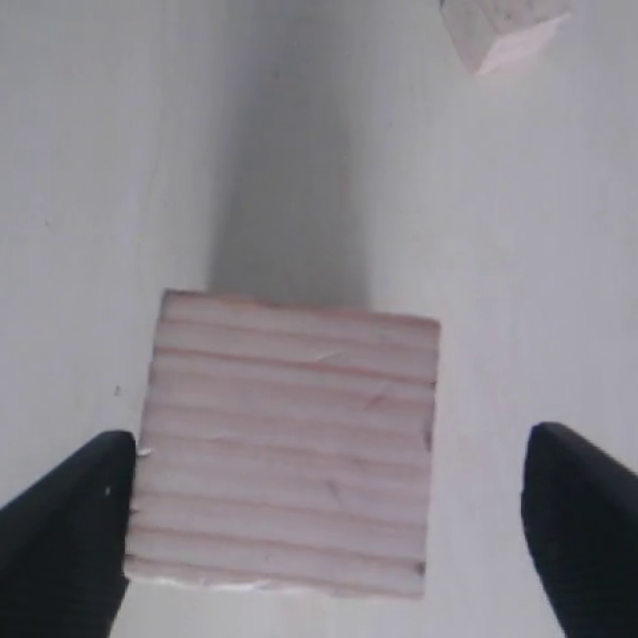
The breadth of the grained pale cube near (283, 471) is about 2 in.
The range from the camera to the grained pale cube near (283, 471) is 4 in.
